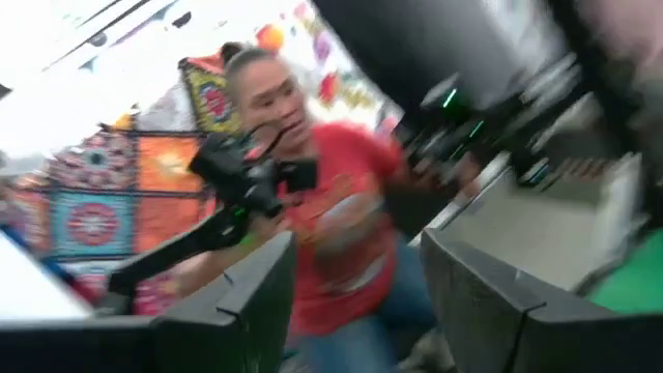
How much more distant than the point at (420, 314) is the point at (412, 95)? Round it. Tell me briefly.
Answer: Depth difference is 138 centimetres.
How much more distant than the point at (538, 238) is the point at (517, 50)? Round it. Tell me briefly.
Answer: Depth difference is 164 centimetres.
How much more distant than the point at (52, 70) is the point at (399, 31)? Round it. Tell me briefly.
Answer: Depth difference is 47 centimetres.
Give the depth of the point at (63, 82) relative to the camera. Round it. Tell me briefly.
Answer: 162 centimetres from the camera.
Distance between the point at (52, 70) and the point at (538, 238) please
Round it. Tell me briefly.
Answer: About 210 centimetres, straight-line.
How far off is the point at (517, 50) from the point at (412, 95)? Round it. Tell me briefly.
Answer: Around 81 centimetres, point to point.
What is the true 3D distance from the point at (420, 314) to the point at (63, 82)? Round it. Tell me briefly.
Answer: 191 centimetres
